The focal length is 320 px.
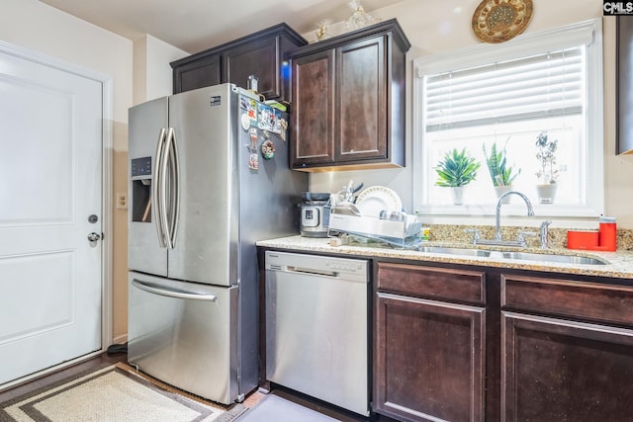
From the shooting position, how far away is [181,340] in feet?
6.23

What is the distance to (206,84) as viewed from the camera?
102 inches

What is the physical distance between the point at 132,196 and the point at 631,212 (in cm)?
291

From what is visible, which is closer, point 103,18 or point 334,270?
point 334,270

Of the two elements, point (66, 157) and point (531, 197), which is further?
point (66, 157)

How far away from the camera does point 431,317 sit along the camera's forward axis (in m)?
1.45

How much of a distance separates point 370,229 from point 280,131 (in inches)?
36.9

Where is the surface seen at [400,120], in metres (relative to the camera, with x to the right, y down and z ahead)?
(0.56, -0.61, 2.10)

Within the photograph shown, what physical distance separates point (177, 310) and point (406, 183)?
1.70 meters

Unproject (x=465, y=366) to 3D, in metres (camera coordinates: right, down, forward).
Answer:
(0.65, 0.68, 1.38)

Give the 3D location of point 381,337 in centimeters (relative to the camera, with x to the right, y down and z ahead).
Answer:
(32, 63, 156)

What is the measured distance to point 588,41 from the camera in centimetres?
170

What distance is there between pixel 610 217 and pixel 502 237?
50cm

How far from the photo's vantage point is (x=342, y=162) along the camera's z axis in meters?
2.08

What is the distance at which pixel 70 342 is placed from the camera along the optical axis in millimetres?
2273

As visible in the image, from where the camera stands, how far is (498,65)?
6.47 ft

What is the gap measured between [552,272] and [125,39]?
3.31m

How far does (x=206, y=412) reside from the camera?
172 cm

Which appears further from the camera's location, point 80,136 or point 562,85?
point 80,136

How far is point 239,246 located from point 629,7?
2.32m

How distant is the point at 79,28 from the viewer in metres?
2.34
